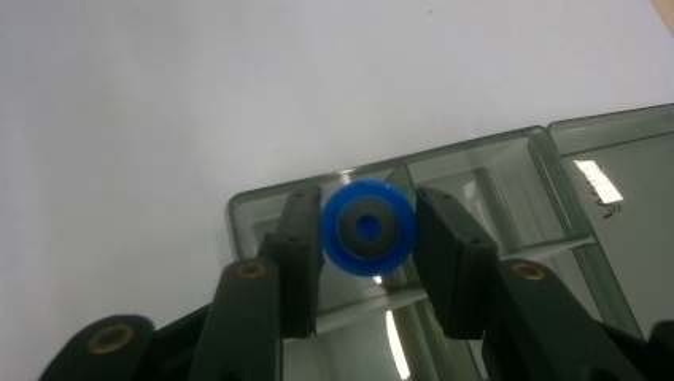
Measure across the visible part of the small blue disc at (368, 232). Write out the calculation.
Physical size ≈ 2.4 cm
Endpoints: (368, 180), (368, 275)
Size in pixels = 275 - 180 = 95 px
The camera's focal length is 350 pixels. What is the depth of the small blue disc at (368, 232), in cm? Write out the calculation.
Depth = focal length · physical size / size in pixels = 350 · 2.4 / 95 = 8.8 cm
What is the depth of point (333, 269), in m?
0.153
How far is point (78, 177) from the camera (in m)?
0.149
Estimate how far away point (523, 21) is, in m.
0.214
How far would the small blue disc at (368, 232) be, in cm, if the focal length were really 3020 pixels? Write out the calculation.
Depth = focal length · physical size / size in pixels = 3020 · 2.4 / 95 = 76.3 cm
